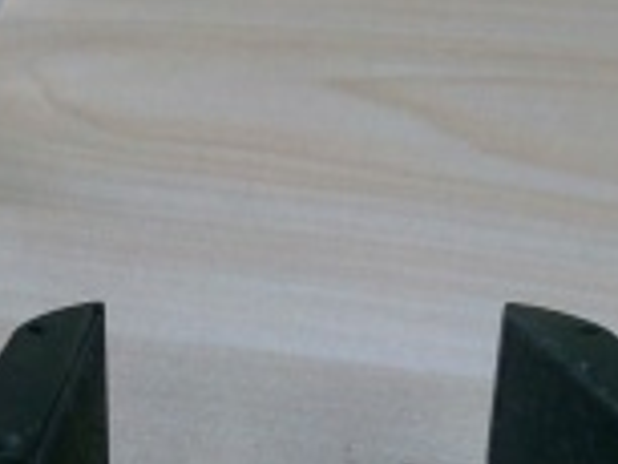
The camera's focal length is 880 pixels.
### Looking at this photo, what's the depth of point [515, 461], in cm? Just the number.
9.7

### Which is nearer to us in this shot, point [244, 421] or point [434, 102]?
point [244, 421]

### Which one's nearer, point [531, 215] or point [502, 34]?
point [531, 215]

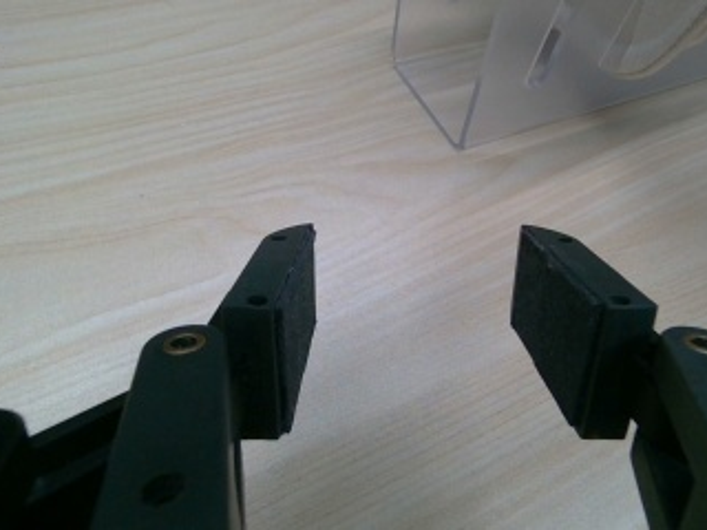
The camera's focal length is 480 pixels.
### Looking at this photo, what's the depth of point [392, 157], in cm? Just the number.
20.0

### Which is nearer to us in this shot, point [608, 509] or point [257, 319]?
point [257, 319]

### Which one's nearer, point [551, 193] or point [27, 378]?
point [27, 378]

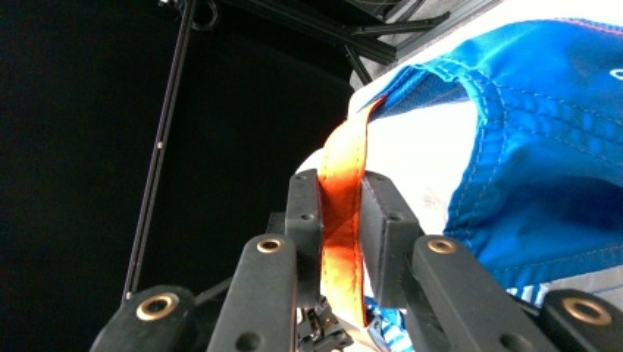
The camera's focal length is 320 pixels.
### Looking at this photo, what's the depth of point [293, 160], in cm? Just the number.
150.2

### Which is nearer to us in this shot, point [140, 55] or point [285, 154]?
point [140, 55]

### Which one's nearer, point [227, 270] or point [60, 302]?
point [60, 302]

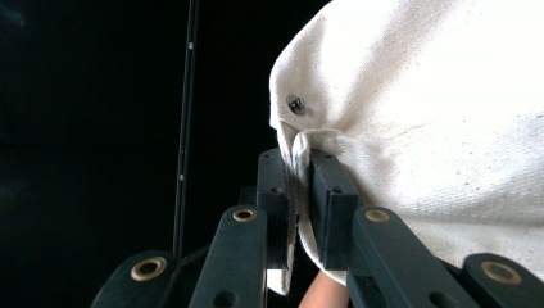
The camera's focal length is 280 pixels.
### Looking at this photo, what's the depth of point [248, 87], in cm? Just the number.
127.0

